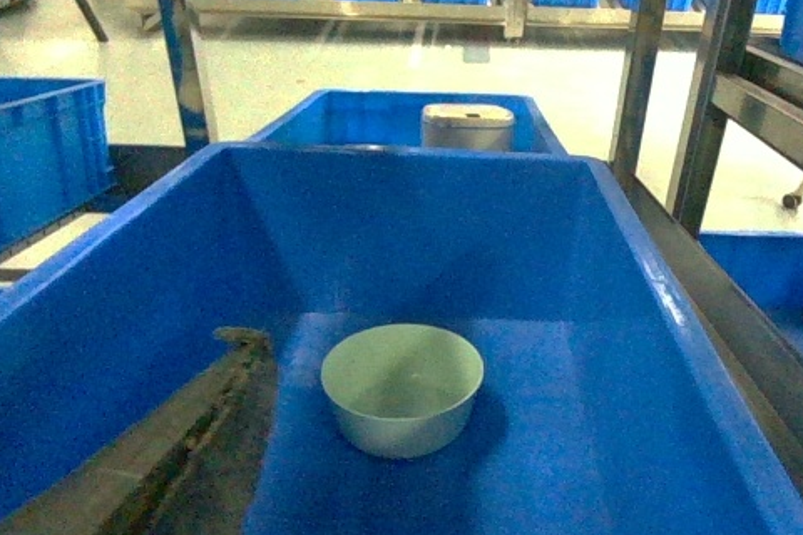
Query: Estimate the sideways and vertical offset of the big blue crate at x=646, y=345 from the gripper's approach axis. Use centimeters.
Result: 7.6 cm right, 18.7 cm down
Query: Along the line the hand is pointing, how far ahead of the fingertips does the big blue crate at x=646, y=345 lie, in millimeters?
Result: about 218 mm
